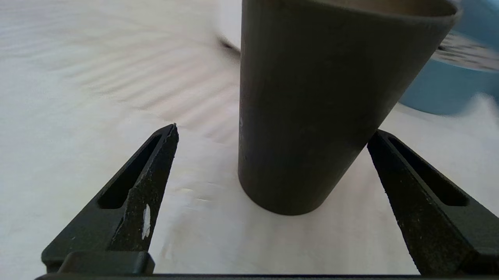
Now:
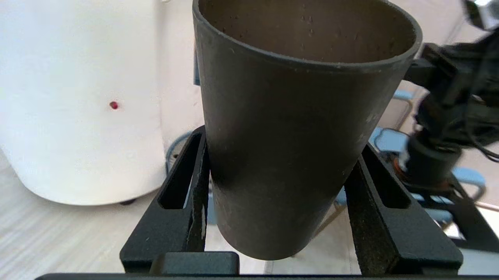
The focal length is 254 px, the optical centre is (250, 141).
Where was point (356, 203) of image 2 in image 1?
on the gripper
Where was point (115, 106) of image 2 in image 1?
out of view
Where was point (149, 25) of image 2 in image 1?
out of view
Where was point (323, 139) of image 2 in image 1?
on the gripper
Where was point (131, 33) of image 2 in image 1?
out of view
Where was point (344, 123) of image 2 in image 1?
on the gripper
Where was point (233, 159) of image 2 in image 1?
on the gripper
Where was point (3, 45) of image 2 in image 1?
out of view
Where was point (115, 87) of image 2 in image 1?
out of view
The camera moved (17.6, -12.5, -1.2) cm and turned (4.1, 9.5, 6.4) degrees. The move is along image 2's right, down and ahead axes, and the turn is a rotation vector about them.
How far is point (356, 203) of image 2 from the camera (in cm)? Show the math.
Match in image 1: it moves with the camera, so can't triangulate
Estimated depth ≈ 9.3 cm
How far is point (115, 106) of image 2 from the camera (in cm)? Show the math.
Match in image 1: out of view, so can't triangulate
Estimated depth ≈ 23.0 cm
